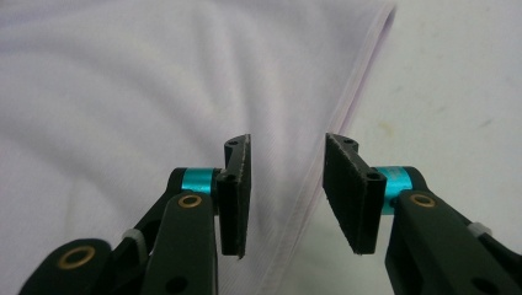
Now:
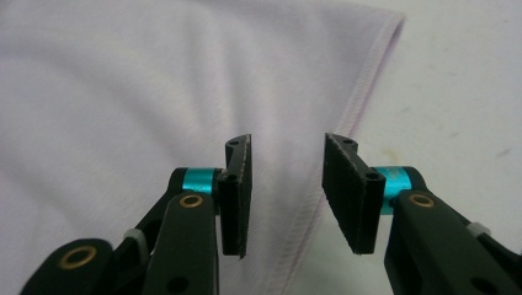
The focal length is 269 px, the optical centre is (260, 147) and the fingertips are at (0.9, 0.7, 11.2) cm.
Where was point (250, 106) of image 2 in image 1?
[258, 88]
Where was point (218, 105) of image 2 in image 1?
[228, 88]
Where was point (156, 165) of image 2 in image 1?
[175, 142]
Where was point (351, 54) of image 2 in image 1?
[347, 40]
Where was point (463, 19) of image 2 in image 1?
[450, 7]
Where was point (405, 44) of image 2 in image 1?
[397, 31]
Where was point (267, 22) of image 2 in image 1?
[270, 14]
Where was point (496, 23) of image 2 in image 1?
[480, 11]
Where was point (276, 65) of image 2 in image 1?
[279, 52]
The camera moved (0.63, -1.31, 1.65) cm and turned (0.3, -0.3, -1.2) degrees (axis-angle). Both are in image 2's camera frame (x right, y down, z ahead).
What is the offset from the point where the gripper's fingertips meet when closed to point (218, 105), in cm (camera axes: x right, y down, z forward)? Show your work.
Match in image 1: (228, 88)
Lens distortion: small
With the camera's turn undone = (228, 88) rotated by (-0.3, 0.3, 1.2) degrees = (231, 89)
Shift in y = 89 − 105 = -16 px
Pixels from centre = 89 − 147 = -58 px
Depth = (focal length × move down − pixels from centre × move ahead) / shift = (269 × (-1.31) − (-58) × 1.65) / (-16) = (-352.39 − (-95.7)) / (-16) = -256.69 / (-16) = 16.0 cm
Right of the camera = (x − centre x) × depth / focal length = (218 − 260) × 16.0 / 269 = -2.5 cm
Down from the camera = (y − centre y) × depth / focal length = (105 − 147) × 16.0 / 269 = -2.5 cm
From the fingertips = (right, down, depth) − fingertips = (-2.5, -2.5, 16.0) − (0.9, 0.7, 11.2) = (-3.4, -3.2, 4.8) cm
Between the fingers? no
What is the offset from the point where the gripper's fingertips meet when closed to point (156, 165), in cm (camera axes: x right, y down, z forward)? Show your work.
Match in image 1: (175, 142)
Lens distortion: small
With the camera's turn undone = (175, 142) rotated by (-0.3, 0.3, 1.2) degrees = (177, 142)
Shift in y = 142 − 165 = -23 px
Pixels from centre = 142 − 147 = -5 px
Depth = (focal length × move down − pixels from centre × move ahead) / shift = (269 × (-1.31) − (-5) × 1.65) / (-23) = (-352.39 − (-8.25)) / (-23) = -344.14 / (-23) = 15.0 cm
Right of the camera = (x − centre x) × depth / focal length = (156 − 260) × 15.0 / 269 = -5.8 cm
Down from the camera = (y − centre y) × depth / focal length = (165 − 147) × 15.0 / 269 = 1.0 cm
From the fingertips = (right, down, depth) − fingertips = (-5.8, 1.0, 15.0) − (0.9, 0.7, 11.2) = (-6.7, 0.3, 3.8) cm
Between the fingers? no
